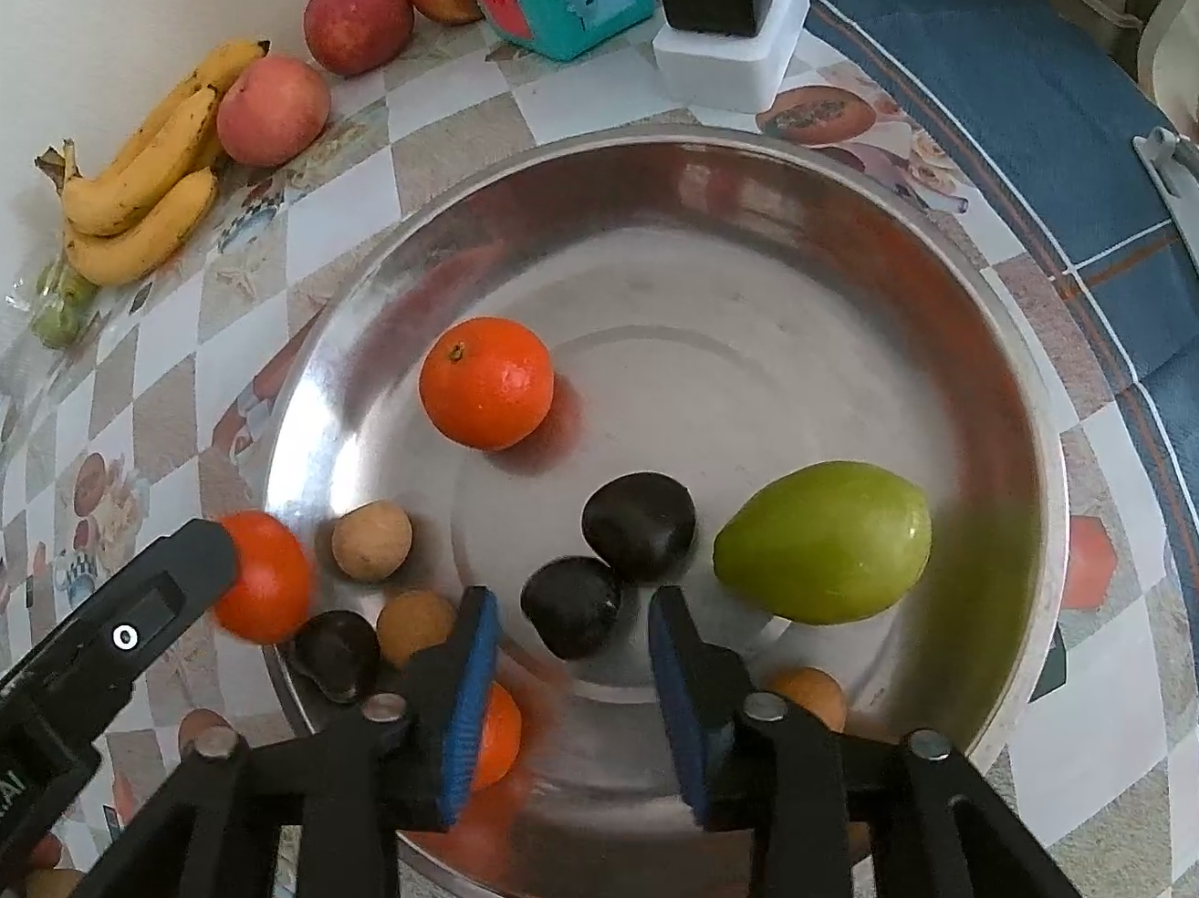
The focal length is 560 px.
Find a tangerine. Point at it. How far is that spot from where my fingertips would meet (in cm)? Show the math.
Where the fingertips would meet: pixel (572, 614), depth ≈ 12.9 cm
Tangerine: pixel (486, 382), depth ≈ 15.1 cm
Forward = object depth - fingertip depth = 15.1 - 12.9 = 2.2 cm
Right of the fingertips ≈ -2.3 cm
Down from the fingertips ≈ -5.8 cm
Straight-line distance = sqrt(forward^2 + right^2 + down^2) = sqrt(2.2^2 + (-2.3)^2 + (-5.8)^2) = 6.6 cm
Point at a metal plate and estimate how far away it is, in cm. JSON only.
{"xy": [745, 312], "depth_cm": 16.8}
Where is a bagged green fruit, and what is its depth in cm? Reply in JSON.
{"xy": [831, 542], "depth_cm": 11.3}
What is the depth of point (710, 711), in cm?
7.9
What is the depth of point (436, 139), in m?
0.23
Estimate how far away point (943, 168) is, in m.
0.16
